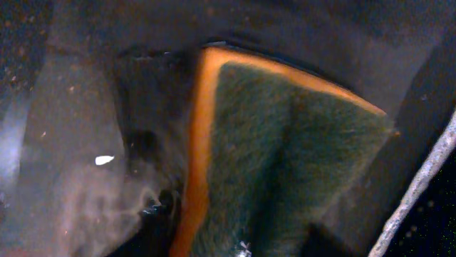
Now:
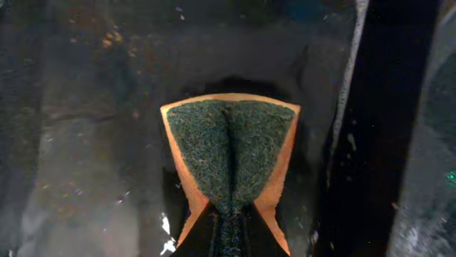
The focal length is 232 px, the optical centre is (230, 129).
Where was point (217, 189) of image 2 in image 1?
moved
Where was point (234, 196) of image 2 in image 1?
moved
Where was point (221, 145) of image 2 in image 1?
moved
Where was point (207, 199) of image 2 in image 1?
moved
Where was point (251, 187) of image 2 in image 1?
moved
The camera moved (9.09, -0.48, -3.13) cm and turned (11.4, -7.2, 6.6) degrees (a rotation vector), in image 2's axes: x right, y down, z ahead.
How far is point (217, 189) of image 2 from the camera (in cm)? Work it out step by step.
Same point in image 1: it moved, so can't triangulate
Depth by eye ≈ 8.8 cm
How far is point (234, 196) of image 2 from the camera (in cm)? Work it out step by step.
Same point in image 1: it moved, so can't triangulate
Depth by eye ≈ 8.8 cm
